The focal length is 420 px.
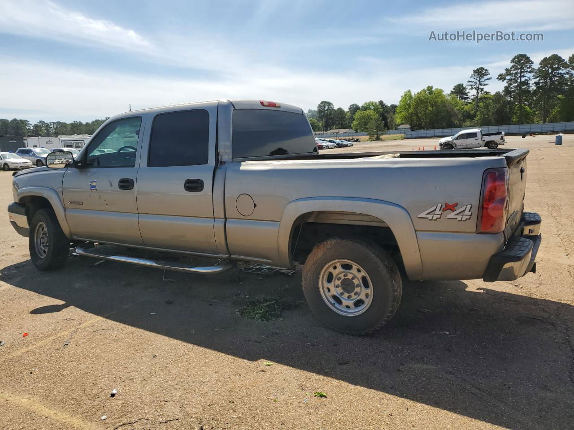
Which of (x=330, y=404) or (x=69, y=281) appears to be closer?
(x=330, y=404)

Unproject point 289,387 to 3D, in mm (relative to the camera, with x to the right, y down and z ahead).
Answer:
(17, 1211, 2973)

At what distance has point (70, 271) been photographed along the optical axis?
5824mm

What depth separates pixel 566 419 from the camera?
250 centimetres

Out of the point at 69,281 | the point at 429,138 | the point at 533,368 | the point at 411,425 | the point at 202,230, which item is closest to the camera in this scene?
the point at 411,425

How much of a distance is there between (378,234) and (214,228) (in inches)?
61.6

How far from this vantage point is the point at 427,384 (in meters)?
2.93

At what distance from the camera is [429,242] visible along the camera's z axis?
3.20 meters

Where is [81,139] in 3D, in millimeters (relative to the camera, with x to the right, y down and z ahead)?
(-22487, -8282, 46500)

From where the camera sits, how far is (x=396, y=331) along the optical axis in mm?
3748

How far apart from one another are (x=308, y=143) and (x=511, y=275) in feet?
9.73

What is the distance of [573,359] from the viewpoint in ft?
10.4

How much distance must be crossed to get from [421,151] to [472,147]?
35359 mm

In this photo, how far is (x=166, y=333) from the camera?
387cm

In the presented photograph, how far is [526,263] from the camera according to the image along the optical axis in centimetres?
329

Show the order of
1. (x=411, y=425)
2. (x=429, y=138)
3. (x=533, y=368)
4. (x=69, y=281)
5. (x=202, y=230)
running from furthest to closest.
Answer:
(x=429, y=138) → (x=69, y=281) → (x=202, y=230) → (x=533, y=368) → (x=411, y=425)

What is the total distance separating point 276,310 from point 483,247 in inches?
81.4

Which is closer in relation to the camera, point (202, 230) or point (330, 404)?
point (330, 404)

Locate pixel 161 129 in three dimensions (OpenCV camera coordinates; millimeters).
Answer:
(-1373, -941, 4648)

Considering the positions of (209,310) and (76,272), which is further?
(76,272)

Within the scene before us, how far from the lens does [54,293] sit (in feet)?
16.4

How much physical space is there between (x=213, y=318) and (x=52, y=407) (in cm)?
159

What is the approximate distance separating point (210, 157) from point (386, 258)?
1.97 m
